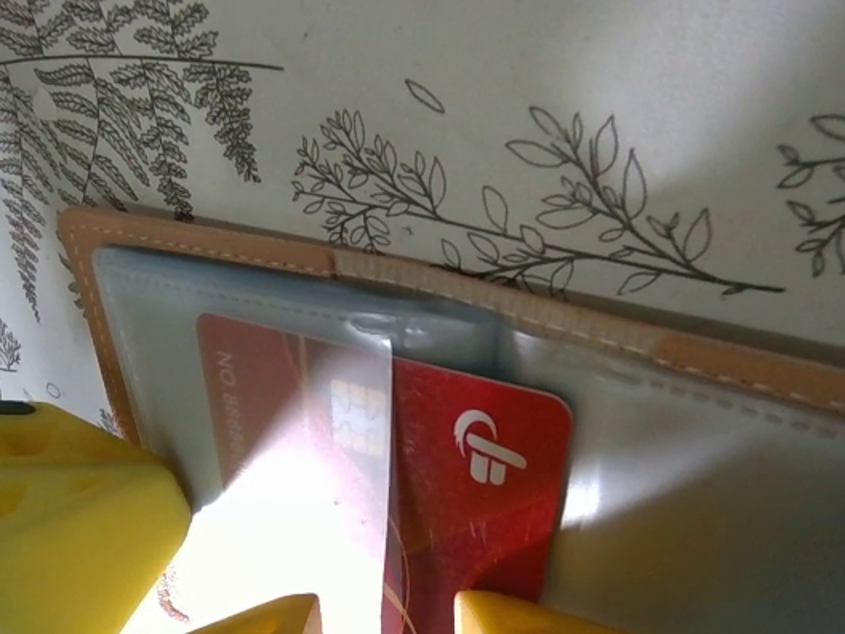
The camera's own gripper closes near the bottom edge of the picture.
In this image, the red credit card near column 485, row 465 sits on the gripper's right.
